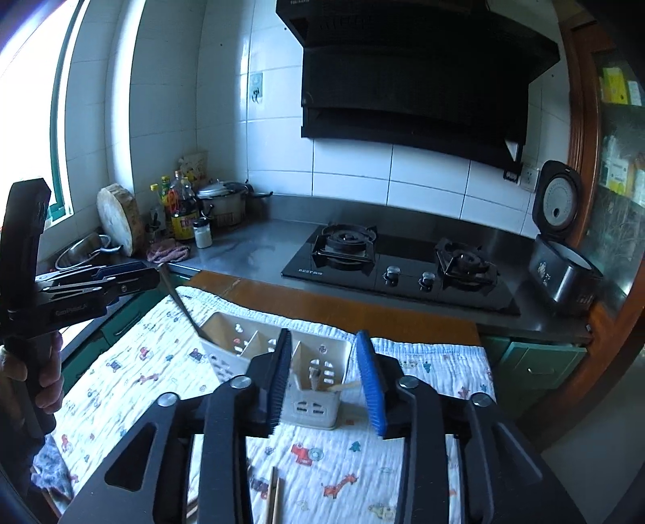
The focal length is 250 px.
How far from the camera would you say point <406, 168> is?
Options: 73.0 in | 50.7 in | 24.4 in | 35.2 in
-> 35.2 in
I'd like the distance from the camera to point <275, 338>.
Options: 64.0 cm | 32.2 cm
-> 32.2 cm
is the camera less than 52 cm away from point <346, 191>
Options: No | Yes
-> No
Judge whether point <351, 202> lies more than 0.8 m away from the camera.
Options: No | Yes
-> Yes
